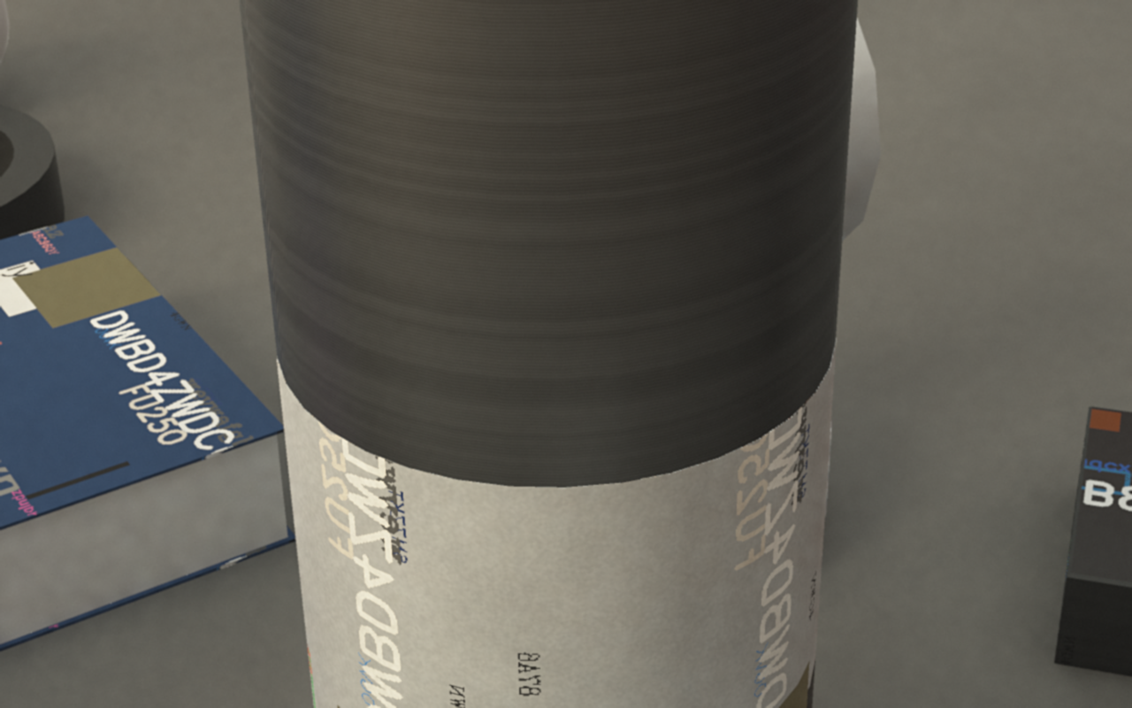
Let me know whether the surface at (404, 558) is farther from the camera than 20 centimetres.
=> Yes
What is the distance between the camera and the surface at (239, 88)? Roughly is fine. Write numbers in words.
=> Seventy-seven centimetres
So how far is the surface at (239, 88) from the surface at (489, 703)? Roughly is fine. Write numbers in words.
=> Fifty centimetres
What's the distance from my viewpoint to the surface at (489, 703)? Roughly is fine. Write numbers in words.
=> Thirty-one centimetres
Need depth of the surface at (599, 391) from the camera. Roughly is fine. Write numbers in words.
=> Twenty-eight centimetres
